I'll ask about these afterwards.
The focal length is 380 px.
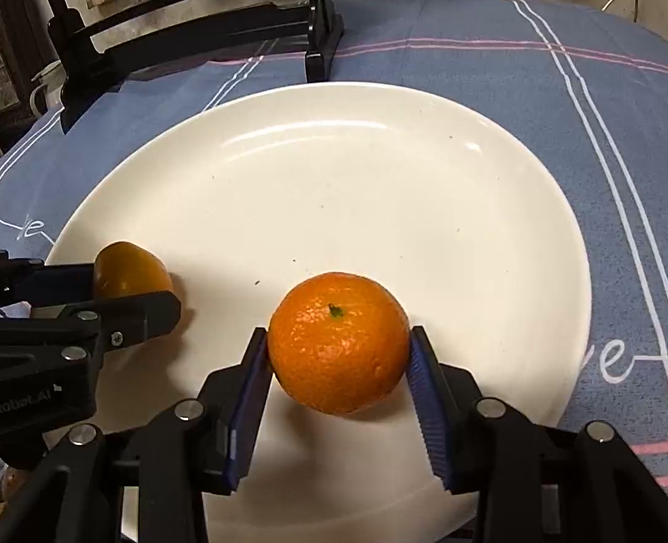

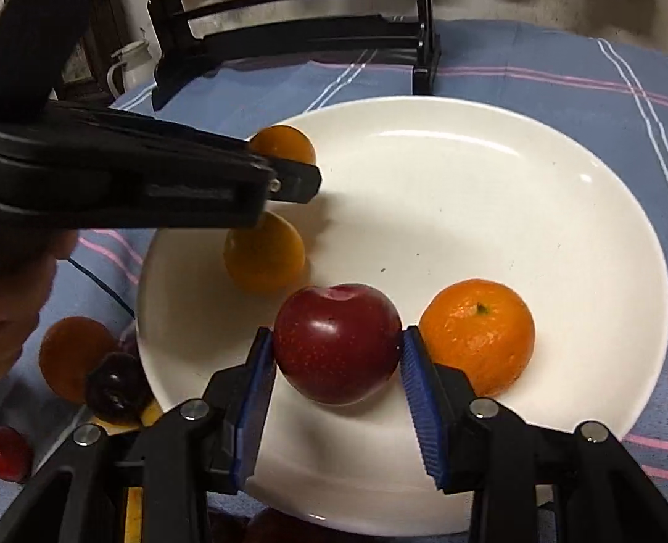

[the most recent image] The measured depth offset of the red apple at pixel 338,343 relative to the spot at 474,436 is 3.5 cm.
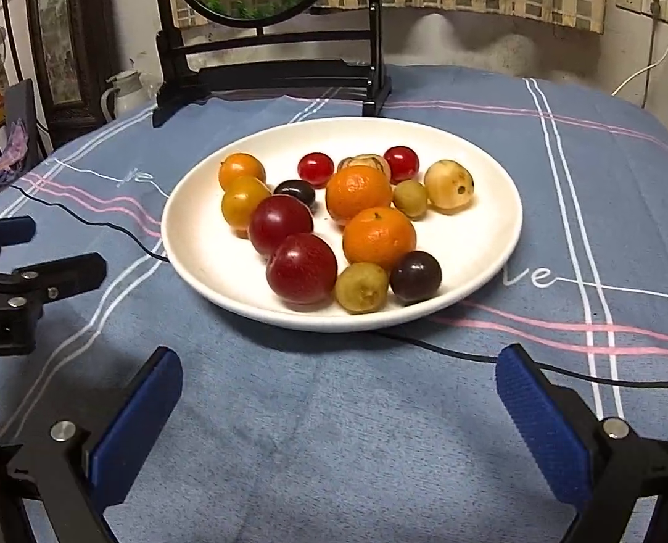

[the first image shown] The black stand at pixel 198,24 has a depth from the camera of 33.3 cm.
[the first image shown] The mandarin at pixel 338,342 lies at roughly 10.0 cm from the camera.
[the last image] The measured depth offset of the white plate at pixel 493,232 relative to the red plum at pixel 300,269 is 3.8 cm.
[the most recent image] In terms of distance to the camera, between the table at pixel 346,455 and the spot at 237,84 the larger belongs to the spot at 237,84.
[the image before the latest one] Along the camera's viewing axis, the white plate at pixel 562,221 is 17.9 cm out.
